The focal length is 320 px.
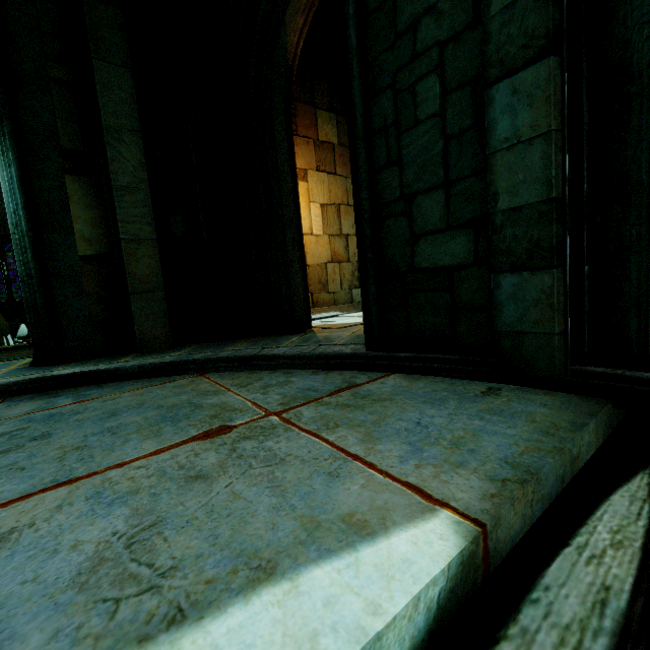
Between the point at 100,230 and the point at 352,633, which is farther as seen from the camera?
the point at 100,230

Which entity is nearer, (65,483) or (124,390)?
(65,483)

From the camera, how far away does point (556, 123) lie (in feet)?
6.14

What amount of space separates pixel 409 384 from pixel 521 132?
177 centimetres

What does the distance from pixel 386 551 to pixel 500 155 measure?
2310mm

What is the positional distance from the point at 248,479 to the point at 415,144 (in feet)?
8.83

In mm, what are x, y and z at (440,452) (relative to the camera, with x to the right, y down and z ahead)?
(510, 564, 1438)

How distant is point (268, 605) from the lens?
0.80 m

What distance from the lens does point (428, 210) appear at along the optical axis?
2.64 meters

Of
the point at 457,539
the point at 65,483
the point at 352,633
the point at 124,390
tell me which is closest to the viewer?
the point at 352,633

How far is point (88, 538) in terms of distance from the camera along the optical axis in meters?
1.10

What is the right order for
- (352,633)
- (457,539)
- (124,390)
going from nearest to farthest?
(352,633) → (457,539) → (124,390)

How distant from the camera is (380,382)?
8.36ft

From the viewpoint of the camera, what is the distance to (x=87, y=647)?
2.45 feet

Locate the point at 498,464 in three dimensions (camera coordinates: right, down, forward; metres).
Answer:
(0.70, 0.56, 1.31)

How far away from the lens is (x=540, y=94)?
74.2 inches

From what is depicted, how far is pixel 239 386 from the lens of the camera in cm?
281

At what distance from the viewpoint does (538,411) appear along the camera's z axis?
1754 mm

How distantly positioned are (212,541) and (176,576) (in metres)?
0.13

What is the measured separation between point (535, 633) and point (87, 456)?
2.02 metres

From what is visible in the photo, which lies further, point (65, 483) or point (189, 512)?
point (65, 483)

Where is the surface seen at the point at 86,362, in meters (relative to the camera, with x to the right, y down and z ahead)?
(-3.35, 0.52, 4.57)

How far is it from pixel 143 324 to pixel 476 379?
185 inches
